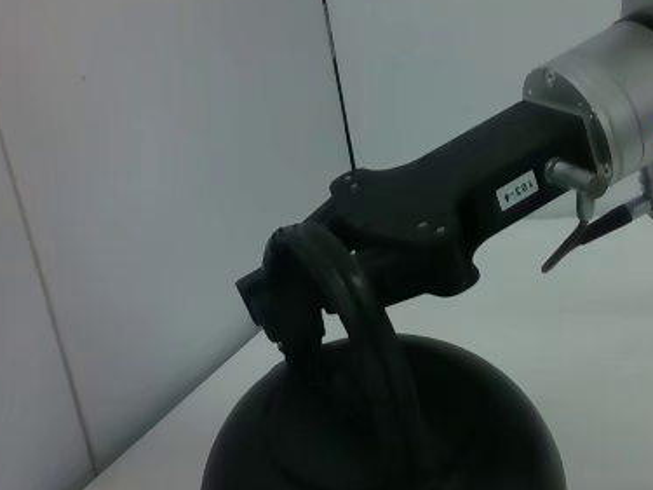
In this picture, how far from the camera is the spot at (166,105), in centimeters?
The spot at (166,105) has a depth from the camera of 69.3cm.
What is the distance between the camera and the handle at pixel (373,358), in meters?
Relative to the camera, the handle at pixel (373,358) sits at a depth of 0.340m.
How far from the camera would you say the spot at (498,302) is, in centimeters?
Seen from the camera, the spot at (498,302) lies at a depth of 74.1cm.
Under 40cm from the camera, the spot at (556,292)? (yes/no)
No.
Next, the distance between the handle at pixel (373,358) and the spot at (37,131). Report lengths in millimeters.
The handle at pixel (373,358) and the spot at (37,131) are 315mm apart.
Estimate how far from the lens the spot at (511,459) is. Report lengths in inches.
The depth of the spot at (511,459) is 14.1in.
